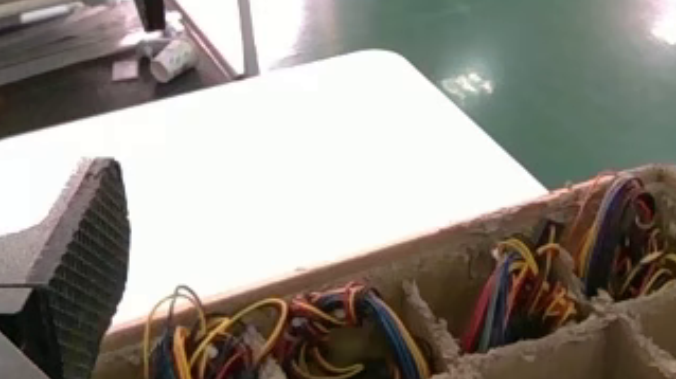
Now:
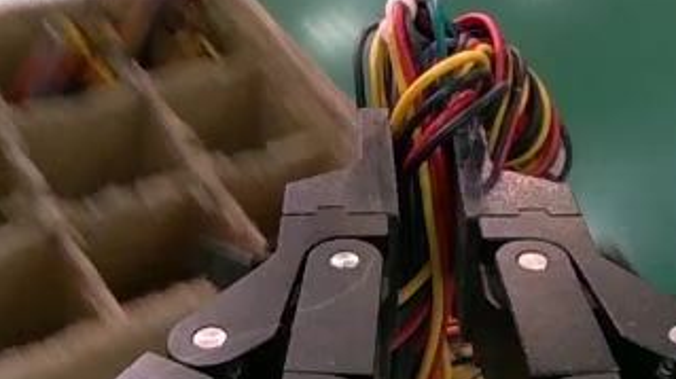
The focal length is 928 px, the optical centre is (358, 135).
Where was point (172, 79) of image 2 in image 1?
[646, 304]
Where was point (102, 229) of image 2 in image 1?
out of view
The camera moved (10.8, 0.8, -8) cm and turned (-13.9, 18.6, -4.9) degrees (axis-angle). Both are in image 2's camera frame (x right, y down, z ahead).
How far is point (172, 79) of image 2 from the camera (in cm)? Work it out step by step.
In image 1: (646, 304)
Lens distortion: small
Corrected for the turn = (646, 304) rotated by (13.9, -18.6, 4.9) degrees = (328, 83)
Parallax in x = 328 - 172 = 156 px
Pixels from centre = 328 - 358 = -30 px
Depth = (focal length · move right - pixels from centre · move ahead) / parallax = (928 · 10.8 - (-30) · (-8)) / 156 = (10022.4 - 240) / 156 = 9782.4 / 156 = 62.7 cm
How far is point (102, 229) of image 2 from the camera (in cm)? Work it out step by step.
In image 1: out of view, so can't triangulate
Depth ≈ 54.2 cm
